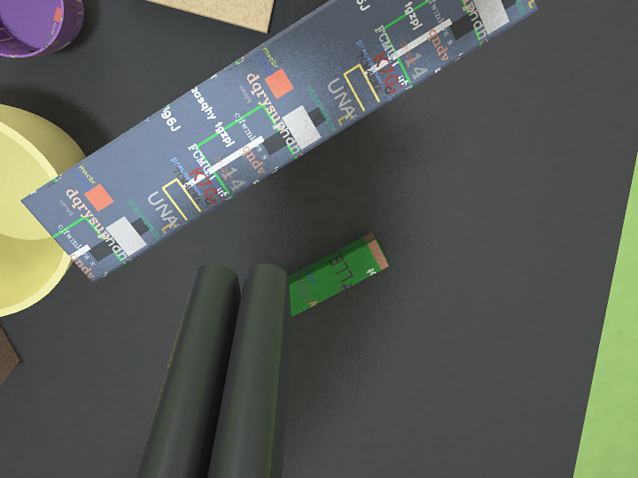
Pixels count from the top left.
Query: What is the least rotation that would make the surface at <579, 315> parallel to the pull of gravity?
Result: 90°.
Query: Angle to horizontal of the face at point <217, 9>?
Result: 0°.
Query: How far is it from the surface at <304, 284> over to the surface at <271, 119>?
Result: 25.9 centimeters.
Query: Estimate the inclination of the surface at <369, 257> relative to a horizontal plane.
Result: 0°.
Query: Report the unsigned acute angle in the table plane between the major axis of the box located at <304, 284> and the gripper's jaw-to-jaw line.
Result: 27°.
